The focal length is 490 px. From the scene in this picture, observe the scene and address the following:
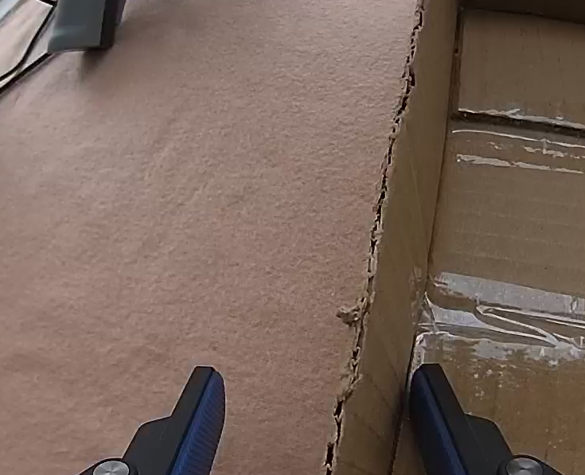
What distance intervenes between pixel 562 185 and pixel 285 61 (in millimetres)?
132

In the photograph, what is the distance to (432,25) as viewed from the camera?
5.26 inches

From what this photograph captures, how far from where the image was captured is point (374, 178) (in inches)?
6.69

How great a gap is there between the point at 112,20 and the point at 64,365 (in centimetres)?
20.0

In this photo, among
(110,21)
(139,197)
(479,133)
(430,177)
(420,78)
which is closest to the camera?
(420,78)

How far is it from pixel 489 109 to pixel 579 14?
0.287 ft

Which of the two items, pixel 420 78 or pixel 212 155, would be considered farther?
pixel 212 155

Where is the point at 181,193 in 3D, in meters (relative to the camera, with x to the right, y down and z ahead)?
(-0.043, -0.017, 0.185)

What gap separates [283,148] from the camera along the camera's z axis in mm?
186

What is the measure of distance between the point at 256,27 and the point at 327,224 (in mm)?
129

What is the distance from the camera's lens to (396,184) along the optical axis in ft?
0.322

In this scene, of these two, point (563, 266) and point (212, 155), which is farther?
point (212, 155)

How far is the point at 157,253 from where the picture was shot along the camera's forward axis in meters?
0.173

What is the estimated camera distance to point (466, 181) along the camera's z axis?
0.158m

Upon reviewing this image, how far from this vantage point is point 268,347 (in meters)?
0.146

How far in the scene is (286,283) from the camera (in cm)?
15.6

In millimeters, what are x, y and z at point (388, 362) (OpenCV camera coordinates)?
(20, 26, 99)

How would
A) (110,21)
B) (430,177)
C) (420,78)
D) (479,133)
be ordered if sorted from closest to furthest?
(420,78) → (430,177) → (479,133) → (110,21)

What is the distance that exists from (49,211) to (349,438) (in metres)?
0.177

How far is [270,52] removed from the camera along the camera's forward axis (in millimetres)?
221

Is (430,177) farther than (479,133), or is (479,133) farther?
(479,133)

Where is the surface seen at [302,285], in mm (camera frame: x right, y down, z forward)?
(3, 15, 154)

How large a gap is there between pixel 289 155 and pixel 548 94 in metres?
0.107
